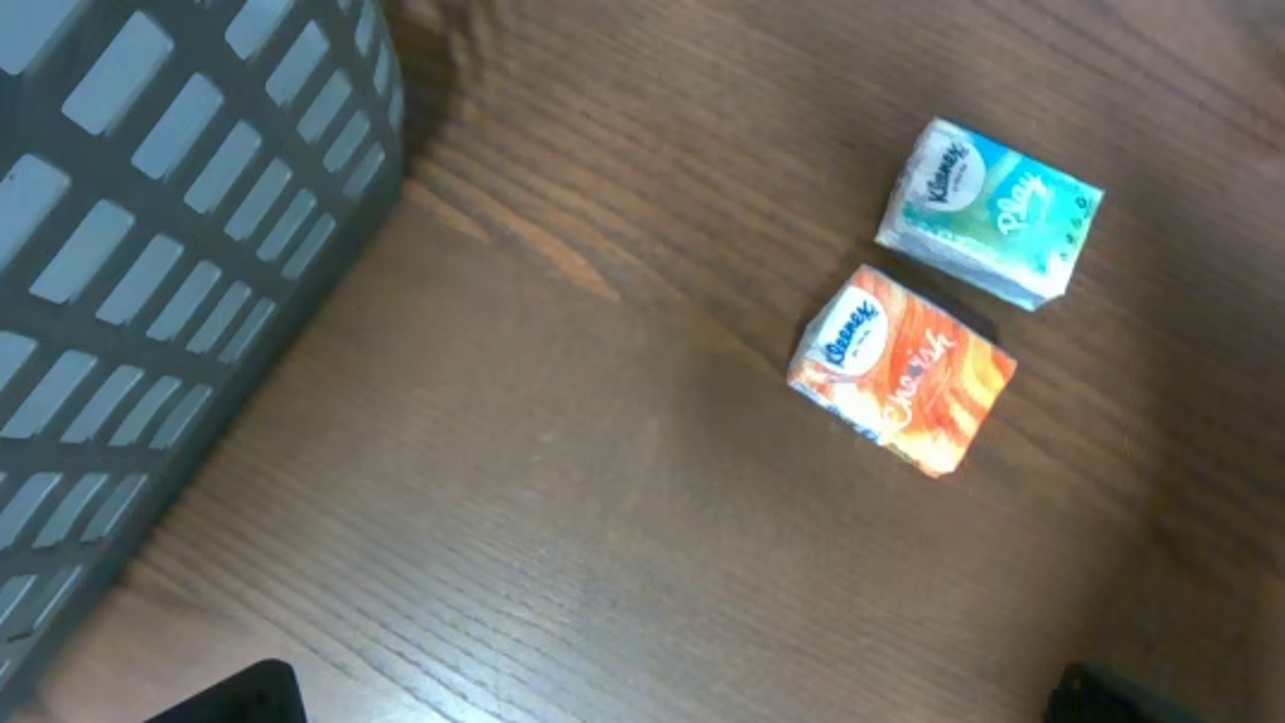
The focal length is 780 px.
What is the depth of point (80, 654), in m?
0.301
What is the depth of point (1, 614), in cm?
23.3
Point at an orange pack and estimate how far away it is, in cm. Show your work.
Position in the image: (903, 369)
Edges: (817, 317), (982, 423)
Apparent size = √((982 − 817)² + (423 − 317)²) = 196 px
True size ≈ 7.5 cm
Depth = focal length × true size ÷ apparent size = 780 × 7.5 ÷ 196 = 29.8 cm
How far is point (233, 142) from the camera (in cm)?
20.0
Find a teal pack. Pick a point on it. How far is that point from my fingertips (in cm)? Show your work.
Where the fingertips would meet: at (660, 708), depth ≈ 9.5 cm
Teal pack: at (996, 211), depth ≈ 30.6 cm
Forward = object depth − fingertip depth = 30.6 − 9.5 = 21.1 cm
Right of the fingertips ≈ 13.0 cm
Down from the fingertips ≈ -12.1 cm
Distance = √(forward² + right² + down²) = √(21.1² + 13.0² + (-12.1)²) = 27.6 cm
